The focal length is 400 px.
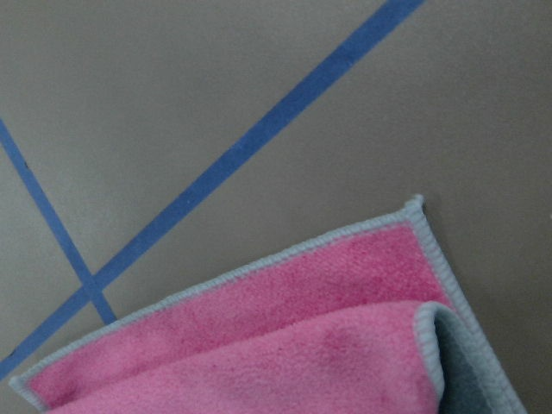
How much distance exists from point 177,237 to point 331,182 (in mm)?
85

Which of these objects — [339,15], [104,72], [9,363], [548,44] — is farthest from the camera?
[9,363]

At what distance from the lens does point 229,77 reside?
18.2 cm

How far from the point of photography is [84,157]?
0.222 metres

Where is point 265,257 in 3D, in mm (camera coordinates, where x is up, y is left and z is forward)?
(-24, 5, 183)

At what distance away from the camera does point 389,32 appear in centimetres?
15.3

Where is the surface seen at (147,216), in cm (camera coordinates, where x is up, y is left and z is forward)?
(-0.6, 6.7, 20.8)

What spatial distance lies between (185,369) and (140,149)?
0.112 m

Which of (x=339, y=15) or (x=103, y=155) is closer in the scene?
(x=339, y=15)

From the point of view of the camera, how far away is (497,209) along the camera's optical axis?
14.4cm

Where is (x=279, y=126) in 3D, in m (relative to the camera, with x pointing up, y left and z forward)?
(0.035, -0.001, 0.174)

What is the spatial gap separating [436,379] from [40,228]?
0.229 metres

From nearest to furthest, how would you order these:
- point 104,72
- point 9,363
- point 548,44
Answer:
point 548,44, point 104,72, point 9,363

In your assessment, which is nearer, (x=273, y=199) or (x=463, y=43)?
(x=463, y=43)

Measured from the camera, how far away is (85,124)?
0.720 ft

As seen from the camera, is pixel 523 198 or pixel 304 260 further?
pixel 304 260

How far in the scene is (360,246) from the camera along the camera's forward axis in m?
0.162

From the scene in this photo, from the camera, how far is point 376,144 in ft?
0.520

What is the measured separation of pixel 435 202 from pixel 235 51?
10.8 centimetres

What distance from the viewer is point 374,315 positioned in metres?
0.149

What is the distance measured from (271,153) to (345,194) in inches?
1.50

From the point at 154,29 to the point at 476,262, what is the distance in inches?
7.06

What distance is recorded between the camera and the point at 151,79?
19.9cm
